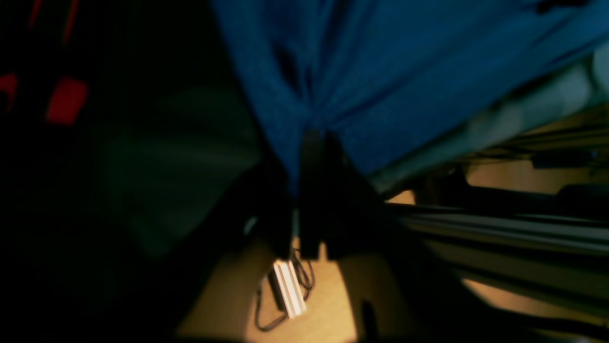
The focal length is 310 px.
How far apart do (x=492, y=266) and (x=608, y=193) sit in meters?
0.866

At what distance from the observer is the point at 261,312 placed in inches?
40.05

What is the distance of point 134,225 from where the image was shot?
0.569ft

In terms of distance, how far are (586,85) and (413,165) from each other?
1.139 ft

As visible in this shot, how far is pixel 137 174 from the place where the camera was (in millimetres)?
175

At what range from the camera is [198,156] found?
0.626 ft

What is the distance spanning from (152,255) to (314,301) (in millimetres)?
1034

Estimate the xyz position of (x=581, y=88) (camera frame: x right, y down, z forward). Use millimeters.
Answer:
(379, -113, 411)

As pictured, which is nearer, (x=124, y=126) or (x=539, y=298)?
(x=124, y=126)

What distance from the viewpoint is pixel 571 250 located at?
0.240m

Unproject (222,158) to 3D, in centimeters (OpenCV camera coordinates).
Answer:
(-5.3, -0.8, 19.7)

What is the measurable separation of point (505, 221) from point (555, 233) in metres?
0.051

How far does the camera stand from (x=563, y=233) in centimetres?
25.7

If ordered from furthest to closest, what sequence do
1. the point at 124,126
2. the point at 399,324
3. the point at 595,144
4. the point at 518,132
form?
the point at 595,144 > the point at 518,132 > the point at 124,126 > the point at 399,324

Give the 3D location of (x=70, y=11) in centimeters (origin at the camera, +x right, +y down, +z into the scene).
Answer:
(-11.6, -7.9, 15.2)

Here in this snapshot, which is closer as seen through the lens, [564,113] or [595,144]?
[564,113]

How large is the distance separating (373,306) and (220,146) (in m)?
0.151

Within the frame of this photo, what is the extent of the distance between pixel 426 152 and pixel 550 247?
0.128 m

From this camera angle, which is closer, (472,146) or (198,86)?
(198,86)

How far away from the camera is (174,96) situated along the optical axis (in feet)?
0.606

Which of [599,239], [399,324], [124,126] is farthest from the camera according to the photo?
[599,239]

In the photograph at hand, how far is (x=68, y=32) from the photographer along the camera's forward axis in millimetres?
151

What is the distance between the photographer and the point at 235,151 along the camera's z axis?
0.201 meters
